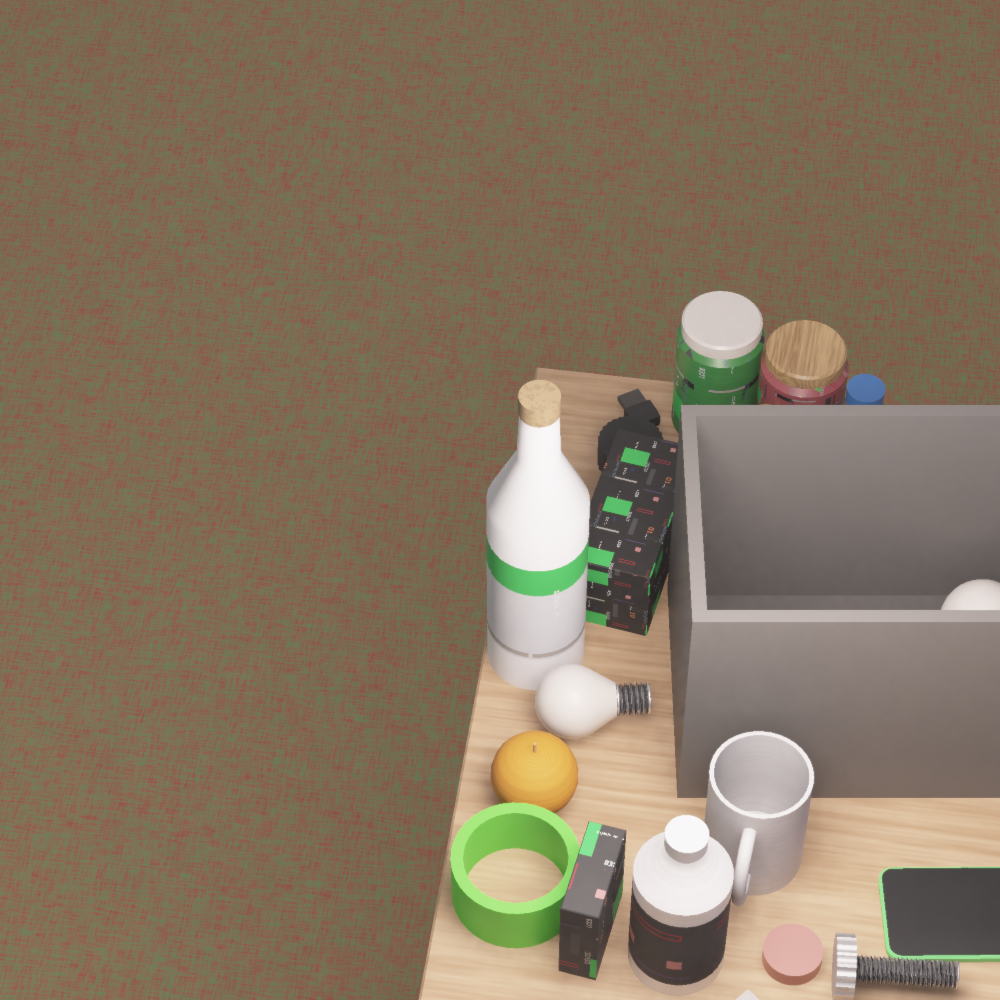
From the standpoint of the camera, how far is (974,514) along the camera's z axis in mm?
2140

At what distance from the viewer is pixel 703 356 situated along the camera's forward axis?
2.238m

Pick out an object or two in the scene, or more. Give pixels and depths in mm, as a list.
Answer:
- cap (792, 954): 2000 mm
- bolt (884, 969): 1975 mm

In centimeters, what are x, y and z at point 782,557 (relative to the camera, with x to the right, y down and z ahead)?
(22.1, 4.5, 218.1)

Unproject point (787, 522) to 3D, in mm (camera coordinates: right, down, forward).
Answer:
(221, 17, 2148)

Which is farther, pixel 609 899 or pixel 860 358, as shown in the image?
pixel 860 358

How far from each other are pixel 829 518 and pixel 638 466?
0.535 feet

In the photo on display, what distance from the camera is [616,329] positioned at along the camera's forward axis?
144.99 inches

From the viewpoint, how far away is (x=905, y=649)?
1.956 metres

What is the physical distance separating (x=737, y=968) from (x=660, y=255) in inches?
74.15

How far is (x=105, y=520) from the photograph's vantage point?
11.409 ft

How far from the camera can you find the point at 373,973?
3070 millimetres

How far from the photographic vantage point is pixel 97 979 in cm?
306.6

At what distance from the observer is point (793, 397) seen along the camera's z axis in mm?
2218

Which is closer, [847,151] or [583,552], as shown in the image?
[583,552]

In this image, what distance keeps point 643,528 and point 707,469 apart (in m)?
0.095

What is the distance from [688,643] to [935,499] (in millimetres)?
271

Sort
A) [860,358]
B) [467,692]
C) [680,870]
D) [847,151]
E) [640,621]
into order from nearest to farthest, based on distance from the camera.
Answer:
1. [680,870]
2. [640,621]
3. [467,692]
4. [860,358]
5. [847,151]
